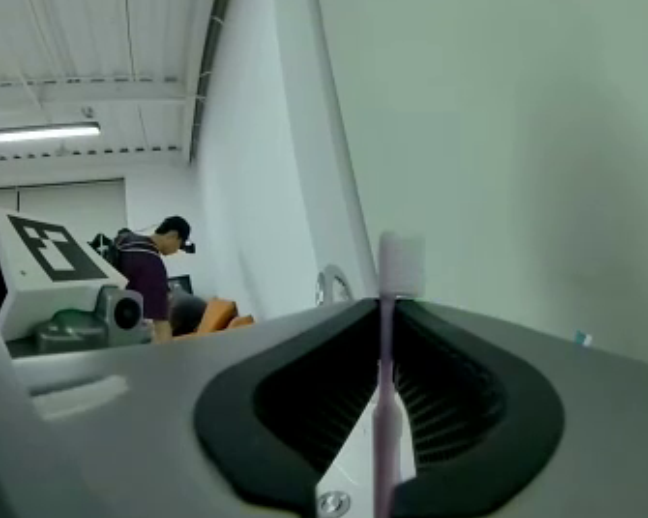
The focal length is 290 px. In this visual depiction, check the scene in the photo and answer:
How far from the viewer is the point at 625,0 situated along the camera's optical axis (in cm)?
15.2

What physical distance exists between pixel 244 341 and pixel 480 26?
590 millimetres

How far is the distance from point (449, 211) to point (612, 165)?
325mm

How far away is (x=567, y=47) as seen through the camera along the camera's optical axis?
255mm

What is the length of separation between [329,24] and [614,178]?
937mm

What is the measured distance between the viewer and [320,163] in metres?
0.806

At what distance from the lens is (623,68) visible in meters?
0.203

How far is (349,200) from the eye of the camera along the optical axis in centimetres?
83.2

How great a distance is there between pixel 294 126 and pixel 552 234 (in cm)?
69.7

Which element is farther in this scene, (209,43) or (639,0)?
(209,43)

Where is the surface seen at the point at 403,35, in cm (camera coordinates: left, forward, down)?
(-16.6, 52.6, -51.0)

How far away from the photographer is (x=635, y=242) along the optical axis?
277mm

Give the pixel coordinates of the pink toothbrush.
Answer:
[385,418]

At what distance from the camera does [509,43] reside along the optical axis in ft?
1.085

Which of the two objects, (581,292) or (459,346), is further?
(581,292)

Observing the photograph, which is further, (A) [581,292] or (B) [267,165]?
(B) [267,165]

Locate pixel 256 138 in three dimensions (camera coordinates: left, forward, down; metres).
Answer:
(0.285, 1.111, -0.463)

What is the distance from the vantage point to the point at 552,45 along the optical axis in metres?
0.274
